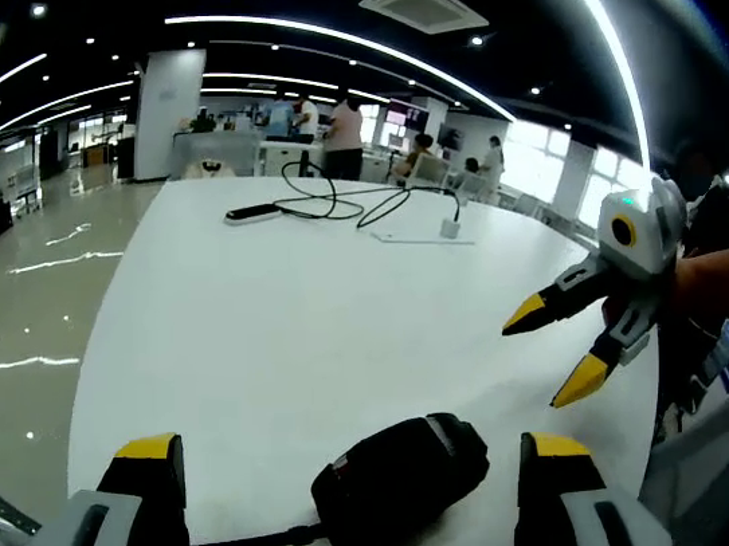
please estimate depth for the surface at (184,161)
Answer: Around 138 cm.
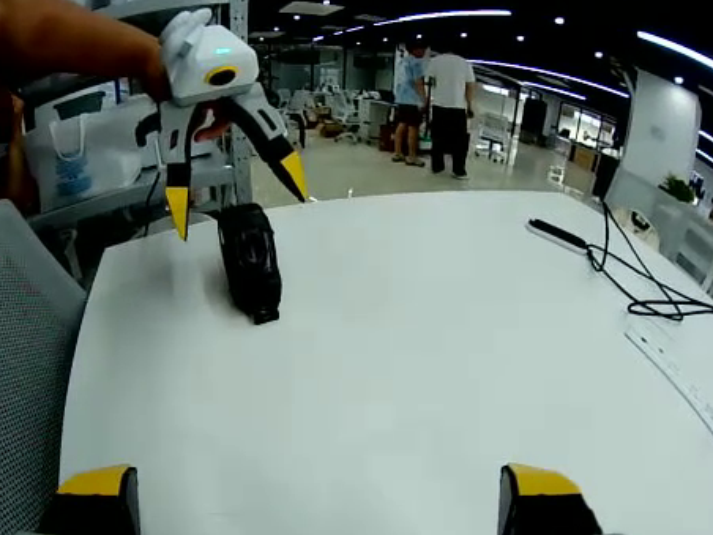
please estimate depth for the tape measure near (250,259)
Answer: Around 28 cm.
